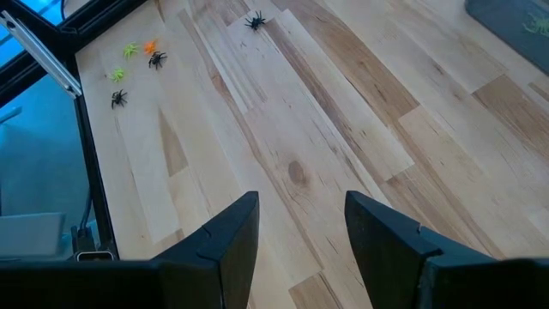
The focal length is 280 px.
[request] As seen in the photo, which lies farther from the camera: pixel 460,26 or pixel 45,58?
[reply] Pixel 45,58 lies farther out.
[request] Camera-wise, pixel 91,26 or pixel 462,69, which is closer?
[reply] Pretty sure it's pixel 462,69.
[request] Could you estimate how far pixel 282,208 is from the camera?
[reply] 0.308 m.
